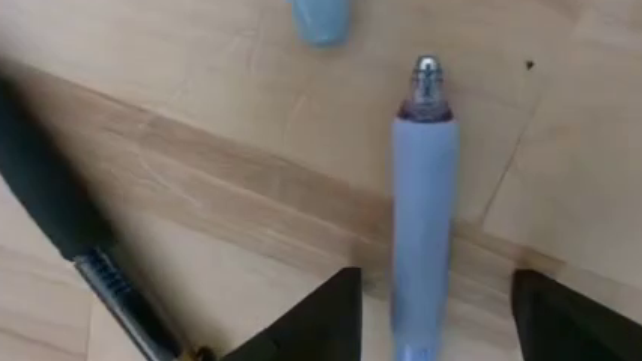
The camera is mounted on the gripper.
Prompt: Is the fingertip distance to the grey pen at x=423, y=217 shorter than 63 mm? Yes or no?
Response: Yes

